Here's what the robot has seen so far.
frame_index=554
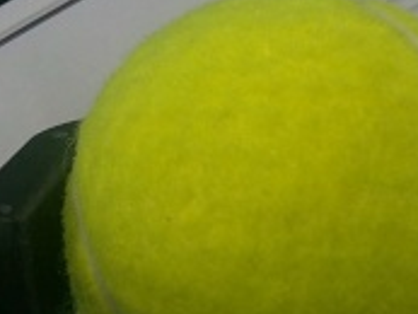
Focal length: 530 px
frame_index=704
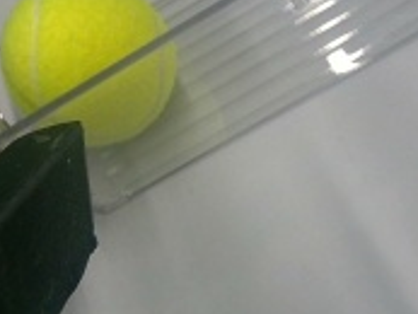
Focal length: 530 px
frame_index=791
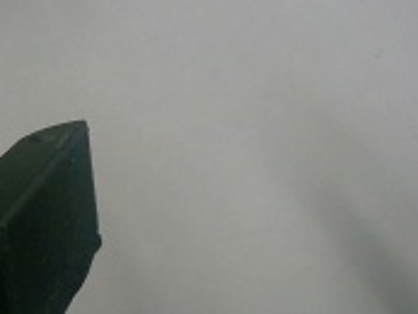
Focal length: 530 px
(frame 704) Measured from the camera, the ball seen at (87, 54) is 190 millimetres away.
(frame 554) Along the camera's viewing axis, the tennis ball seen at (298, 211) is 63 millimetres out.
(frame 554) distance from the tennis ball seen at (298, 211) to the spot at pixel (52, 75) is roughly 216 millimetres
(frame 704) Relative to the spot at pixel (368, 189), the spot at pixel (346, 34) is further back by 30 millimetres.
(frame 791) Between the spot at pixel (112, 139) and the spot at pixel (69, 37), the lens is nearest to the spot at pixel (112, 139).
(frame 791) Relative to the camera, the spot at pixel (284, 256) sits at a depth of 161 millimetres.
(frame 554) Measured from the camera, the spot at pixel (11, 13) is 318 millimetres away.
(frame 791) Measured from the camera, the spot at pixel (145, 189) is 188 millimetres away.
